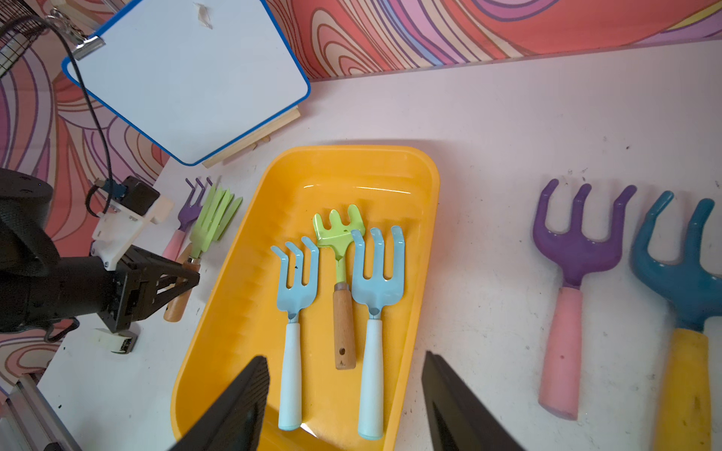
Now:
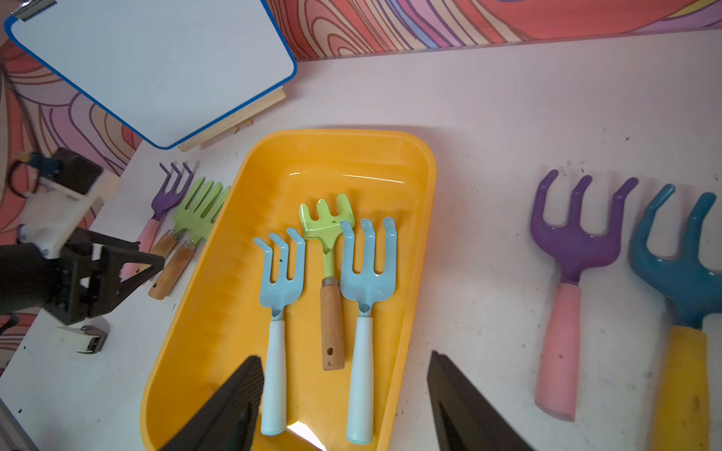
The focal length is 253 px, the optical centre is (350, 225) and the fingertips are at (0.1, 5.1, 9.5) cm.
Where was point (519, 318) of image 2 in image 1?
[523, 321]
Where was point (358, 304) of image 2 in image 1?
[369, 307]
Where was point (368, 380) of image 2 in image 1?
[378, 379]
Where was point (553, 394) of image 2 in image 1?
[555, 394]
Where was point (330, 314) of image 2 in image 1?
[342, 317]
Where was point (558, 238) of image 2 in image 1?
[560, 244]
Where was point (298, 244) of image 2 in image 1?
[312, 252]
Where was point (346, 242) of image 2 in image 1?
[357, 250]
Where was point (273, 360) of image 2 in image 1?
[289, 360]
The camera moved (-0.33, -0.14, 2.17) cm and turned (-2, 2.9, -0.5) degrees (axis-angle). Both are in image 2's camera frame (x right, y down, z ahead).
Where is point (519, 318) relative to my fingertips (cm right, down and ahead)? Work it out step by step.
Same point in image 1: (523, 321)
Lens distortion: small
With the camera's turn undone = (523, 321) rotated by (2, -2.9, 0.5) degrees = (502, 310)
Disparity in x = 502 − 519 = -17 px
Pixels from centre = 502 − 350 = 152 px
Depth = (focal length × move right − pixels from centre × move ahead) / disparity = (253 × (-0.33) − 152 × 2.17) / (-17) = (-83.49 − 329.84) / (-17) = -413.33 / (-17) = 24.3 cm
Right of the camera ≈ 16.3 cm
Down from the camera ≈ 8.5 cm
From the fingertips = (right, down, depth) − fingertips = (16.3, 8.5, 24.3) − (0.1, 5.1, 9.5) = (16.2, 3.4, 14.8) cm
Between the fingers? no
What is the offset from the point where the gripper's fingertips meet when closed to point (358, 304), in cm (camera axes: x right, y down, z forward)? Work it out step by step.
Same point in image 1: (369, 307)
Lens distortion: small
With the camera's turn undone = (369, 307) rotated by (2, -2.9, 0.5) degrees = (355, 297)
Disparity in y = 297 − 304 = -7 px, too small to triangulate
Depth by eye ≈ 28.2 cm
Right of the camera ≈ 1.0 cm
Down from the camera ≈ 8.2 cm
From the fingertips = (right, down, depth) − fingertips = (1.0, 8.2, 28.2) − (0.1, 5.1, 9.5) = (0.9, 3.1, 18.7) cm
Between the fingers? no
